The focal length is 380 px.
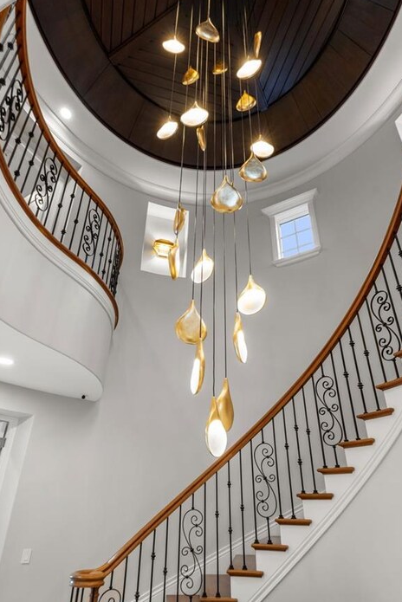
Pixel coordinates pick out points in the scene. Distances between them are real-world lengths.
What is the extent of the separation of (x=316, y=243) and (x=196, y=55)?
3024 mm

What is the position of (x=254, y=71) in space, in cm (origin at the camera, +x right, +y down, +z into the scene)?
(37, -157, 277)

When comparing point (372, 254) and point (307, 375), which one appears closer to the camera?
point (307, 375)

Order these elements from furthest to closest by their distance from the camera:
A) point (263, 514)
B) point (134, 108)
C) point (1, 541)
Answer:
point (134, 108)
point (263, 514)
point (1, 541)

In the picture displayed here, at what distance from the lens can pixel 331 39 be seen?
5.11m

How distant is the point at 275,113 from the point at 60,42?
2.94 m

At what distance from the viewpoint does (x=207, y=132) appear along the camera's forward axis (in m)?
6.07

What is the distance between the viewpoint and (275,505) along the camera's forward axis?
12.9 ft

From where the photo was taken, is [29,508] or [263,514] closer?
[29,508]

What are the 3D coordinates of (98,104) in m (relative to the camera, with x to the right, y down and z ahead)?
(-1.38, -2.62, 5.40)

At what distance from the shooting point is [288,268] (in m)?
5.16

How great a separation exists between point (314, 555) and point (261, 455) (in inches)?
64.6

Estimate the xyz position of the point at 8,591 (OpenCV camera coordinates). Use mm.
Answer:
(-1559, 2353, 2871)

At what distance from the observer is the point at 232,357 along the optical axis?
16.1ft

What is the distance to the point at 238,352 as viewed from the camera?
208 centimetres

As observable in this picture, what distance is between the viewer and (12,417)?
331cm

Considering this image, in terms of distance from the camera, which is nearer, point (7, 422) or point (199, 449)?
point (7, 422)

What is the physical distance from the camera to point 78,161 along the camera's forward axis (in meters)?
5.25

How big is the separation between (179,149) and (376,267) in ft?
13.2

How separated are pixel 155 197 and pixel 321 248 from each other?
2.56m

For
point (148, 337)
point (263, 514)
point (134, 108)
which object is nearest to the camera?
point (263, 514)

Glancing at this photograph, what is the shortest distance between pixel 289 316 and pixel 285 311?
99 mm

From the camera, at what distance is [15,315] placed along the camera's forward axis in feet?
7.46
